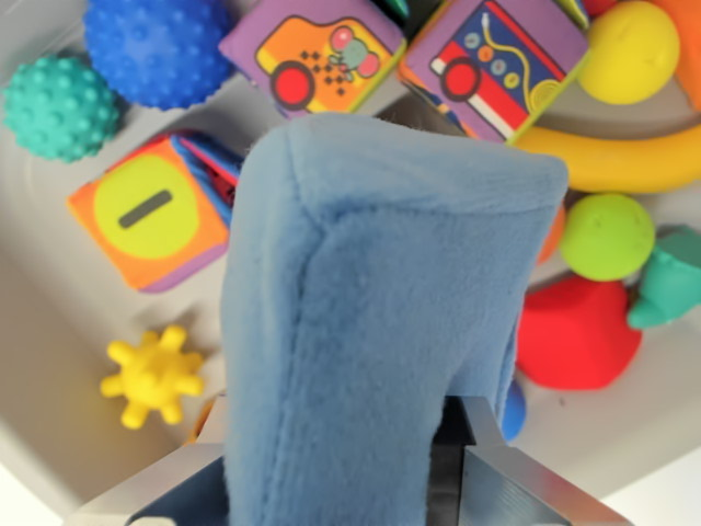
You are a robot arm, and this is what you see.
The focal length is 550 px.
Find the depth of the spot at pixel <196, 60>. Report lengths in inches. Answer: 13
Find the depth of the spot at pixel <181, 420>. Report lengths in inches. Answer: 18
Find the depth of the spot at pixel <556, 402>. Report lengths in inches. Answer: 17
Find the depth of the spot at pixel <68, 414>. Report lengths in inches. Answer: 16
Find the depth of the spot at pixel <70, 389>. Report lengths in inches. Answer: 16
